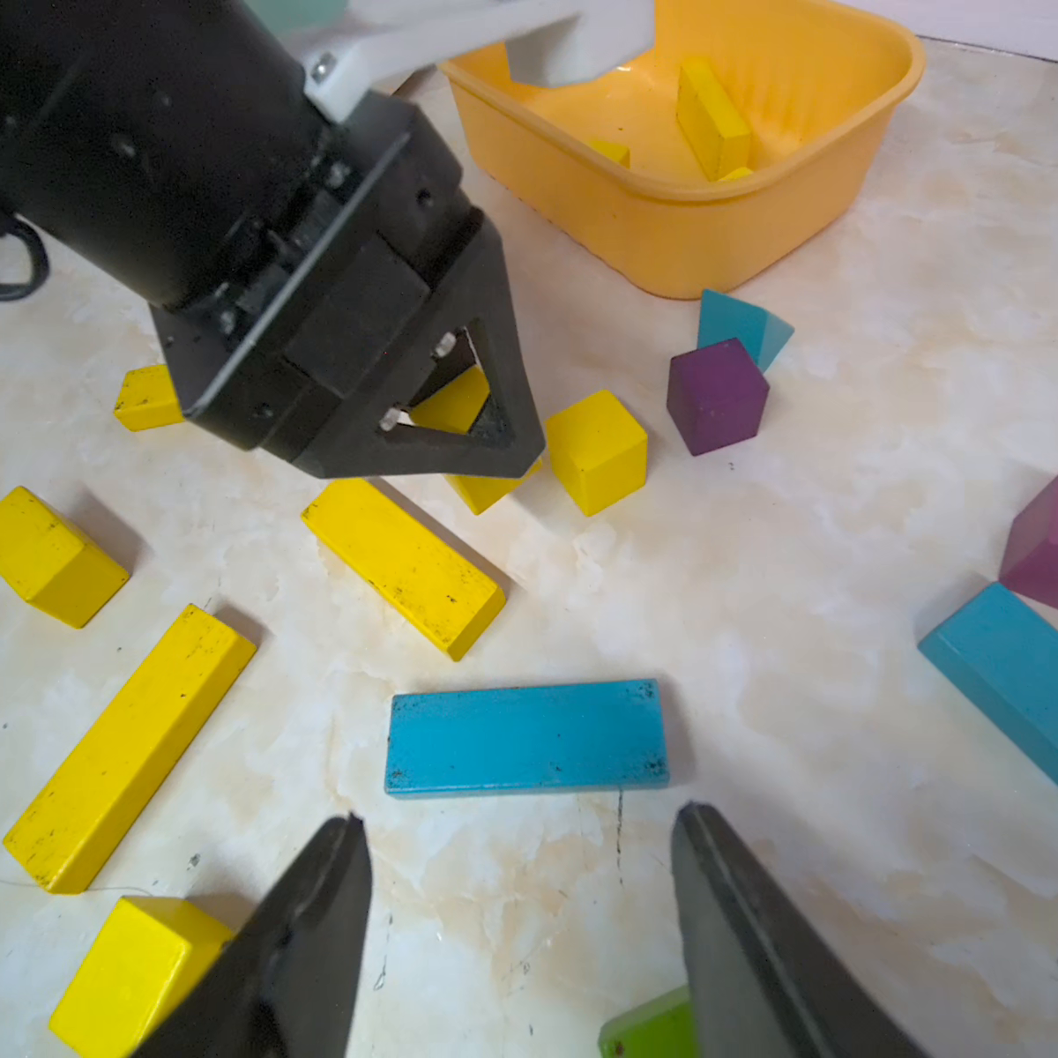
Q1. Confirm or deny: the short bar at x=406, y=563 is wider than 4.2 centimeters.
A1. no

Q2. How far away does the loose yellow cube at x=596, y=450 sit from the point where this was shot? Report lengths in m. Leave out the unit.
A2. 0.226

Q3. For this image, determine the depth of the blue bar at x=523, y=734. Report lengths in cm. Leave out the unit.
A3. 19.2

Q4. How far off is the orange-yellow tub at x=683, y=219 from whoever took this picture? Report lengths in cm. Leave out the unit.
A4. 25.4

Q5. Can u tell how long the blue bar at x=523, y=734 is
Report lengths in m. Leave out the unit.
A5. 0.091

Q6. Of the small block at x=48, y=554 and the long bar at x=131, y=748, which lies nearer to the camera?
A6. long bar

